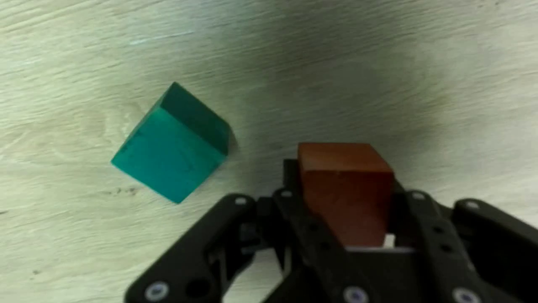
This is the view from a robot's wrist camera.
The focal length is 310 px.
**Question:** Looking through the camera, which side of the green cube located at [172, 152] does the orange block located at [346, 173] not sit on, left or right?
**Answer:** left

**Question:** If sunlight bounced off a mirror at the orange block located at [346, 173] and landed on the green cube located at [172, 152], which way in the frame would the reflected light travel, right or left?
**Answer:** left

